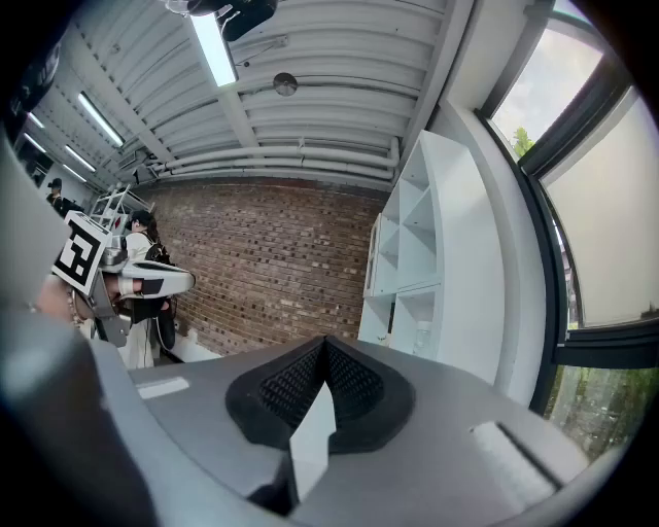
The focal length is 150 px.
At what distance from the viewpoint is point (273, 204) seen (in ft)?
5.62

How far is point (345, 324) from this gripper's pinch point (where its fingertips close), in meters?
1.36

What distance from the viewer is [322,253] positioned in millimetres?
1535

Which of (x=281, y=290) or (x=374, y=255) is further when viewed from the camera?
(x=281, y=290)

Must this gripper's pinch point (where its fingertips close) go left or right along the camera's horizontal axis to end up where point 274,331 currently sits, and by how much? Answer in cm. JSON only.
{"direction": "left", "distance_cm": 49.8}

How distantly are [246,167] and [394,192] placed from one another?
73.37 inches

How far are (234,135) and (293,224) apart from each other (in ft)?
5.12

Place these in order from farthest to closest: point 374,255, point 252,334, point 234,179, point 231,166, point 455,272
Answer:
1. point 234,179
2. point 231,166
3. point 252,334
4. point 374,255
5. point 455,272

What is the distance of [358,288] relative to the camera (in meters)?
1.44

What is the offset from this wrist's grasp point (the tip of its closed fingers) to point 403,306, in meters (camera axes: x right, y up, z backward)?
(0.310, -0.135, -0.472)

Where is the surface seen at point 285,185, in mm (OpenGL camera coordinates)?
(-527, 921, -1786)

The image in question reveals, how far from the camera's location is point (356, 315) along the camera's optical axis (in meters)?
1.37

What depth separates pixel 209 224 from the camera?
167.6cm

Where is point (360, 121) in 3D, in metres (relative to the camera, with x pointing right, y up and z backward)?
(0.340, 1.434, -1.282)

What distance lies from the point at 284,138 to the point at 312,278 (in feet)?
5.62

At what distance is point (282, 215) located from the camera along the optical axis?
5.461 feet

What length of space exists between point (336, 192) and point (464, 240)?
159.5 cm

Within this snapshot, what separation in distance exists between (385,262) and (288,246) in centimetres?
96.7

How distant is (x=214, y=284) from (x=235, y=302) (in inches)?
13.41

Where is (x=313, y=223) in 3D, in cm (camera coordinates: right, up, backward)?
(-15.7, 38.5, -162.7)

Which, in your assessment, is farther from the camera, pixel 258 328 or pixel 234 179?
pixel 234 179

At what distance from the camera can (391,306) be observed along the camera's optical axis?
1.25 metres

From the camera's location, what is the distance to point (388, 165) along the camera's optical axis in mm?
1316

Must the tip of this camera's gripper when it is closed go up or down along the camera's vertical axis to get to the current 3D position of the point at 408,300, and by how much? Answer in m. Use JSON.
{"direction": "down", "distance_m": 0.111}

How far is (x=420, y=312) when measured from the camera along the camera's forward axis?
1.862 feet

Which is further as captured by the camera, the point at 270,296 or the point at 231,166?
the point at 231,166

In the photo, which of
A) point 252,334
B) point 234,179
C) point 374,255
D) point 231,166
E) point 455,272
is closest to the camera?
point 455,272
